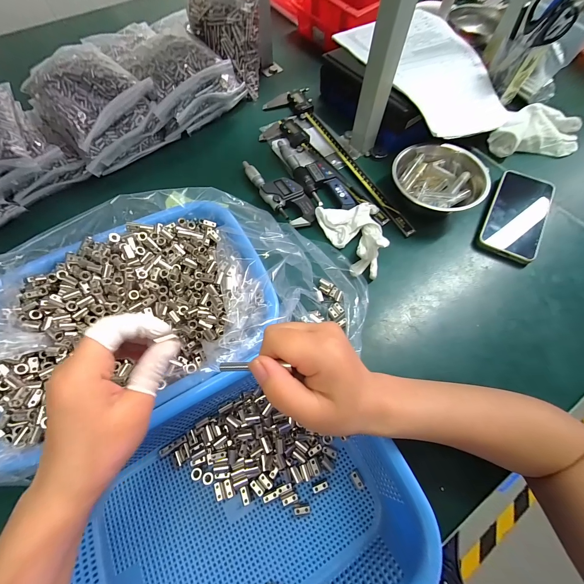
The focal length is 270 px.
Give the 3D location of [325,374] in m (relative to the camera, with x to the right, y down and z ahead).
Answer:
(0.020, 0.050, 0.160)

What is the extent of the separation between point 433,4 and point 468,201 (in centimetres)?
65.8

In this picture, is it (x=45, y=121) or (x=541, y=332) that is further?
(x=45, y=121)

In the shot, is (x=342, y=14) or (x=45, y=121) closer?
(x=45, y=121)

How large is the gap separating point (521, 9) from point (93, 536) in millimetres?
878

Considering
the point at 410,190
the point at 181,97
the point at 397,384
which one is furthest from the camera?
the point at 181,97

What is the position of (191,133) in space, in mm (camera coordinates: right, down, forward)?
(-185, -293, 490)

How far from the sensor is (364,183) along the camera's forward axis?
42.5cm

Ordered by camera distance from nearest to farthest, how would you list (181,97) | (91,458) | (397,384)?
(91,458)
(397,384)
(181,97)

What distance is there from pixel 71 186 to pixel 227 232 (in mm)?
338

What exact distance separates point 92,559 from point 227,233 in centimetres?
33.2

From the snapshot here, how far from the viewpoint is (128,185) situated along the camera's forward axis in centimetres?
49.2

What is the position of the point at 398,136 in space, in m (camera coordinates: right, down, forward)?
(0.176, -0.256, 0.435)

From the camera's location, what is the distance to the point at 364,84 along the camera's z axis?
37.5cm

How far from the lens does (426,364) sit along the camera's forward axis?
0.314 meters

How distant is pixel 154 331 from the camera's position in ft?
0.623

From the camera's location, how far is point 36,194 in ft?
1.372

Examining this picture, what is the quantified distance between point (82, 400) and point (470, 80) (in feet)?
2.218

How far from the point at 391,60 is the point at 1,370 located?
550mm

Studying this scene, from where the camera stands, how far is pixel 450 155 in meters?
0.396

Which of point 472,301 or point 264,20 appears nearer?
point 472,301

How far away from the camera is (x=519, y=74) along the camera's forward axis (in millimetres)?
461

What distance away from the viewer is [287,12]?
63.9 centimetres
